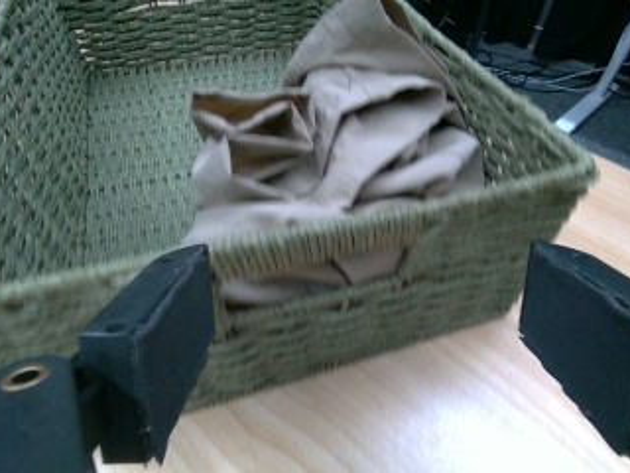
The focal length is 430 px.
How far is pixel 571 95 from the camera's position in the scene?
1.736 m

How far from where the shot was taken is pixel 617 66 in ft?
5.216

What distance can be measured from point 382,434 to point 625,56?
1923 millimetres

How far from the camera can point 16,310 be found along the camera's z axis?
5.67 inches

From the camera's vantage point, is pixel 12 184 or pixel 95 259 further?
pixel 95 259

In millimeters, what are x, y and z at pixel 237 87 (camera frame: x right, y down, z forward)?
(-77, -148, 429)

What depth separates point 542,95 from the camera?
5.693 ft

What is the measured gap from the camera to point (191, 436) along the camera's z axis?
0.216m

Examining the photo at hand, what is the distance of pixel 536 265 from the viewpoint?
88 millimetres

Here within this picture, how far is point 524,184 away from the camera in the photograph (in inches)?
6.87

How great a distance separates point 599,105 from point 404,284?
1.908 meters

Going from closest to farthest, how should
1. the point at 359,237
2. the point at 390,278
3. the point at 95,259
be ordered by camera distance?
1. the point at 359,237
2. the point at 390,278
3. the point at 95,259

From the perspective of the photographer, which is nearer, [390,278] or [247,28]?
[390,278]

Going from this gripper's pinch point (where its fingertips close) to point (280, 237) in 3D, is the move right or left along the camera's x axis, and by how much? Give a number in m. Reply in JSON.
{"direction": "left", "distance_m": 0.025}

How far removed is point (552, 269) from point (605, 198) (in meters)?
0.325

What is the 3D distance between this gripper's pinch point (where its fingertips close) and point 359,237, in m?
0.050

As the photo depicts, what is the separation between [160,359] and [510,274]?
20.4cm

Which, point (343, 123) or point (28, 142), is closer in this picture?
point (343, 123)

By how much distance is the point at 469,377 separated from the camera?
0.240 meters

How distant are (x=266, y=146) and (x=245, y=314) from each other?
7.6 centimetres

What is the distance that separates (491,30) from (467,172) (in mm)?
2157

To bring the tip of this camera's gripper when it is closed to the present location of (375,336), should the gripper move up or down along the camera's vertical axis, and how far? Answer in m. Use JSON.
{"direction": "down", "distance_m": 0.047}

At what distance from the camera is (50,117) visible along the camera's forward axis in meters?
0.292

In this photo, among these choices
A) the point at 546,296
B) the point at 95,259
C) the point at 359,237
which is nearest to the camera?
the point at 546,296

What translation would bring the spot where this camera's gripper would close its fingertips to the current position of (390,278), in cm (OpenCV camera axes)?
(2.1, 1.2, 7.9)

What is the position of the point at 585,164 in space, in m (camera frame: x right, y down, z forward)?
(0.118, -0.031, 0.181)

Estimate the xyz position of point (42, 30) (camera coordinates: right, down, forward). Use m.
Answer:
(-0.206, -0.156, 0.329)
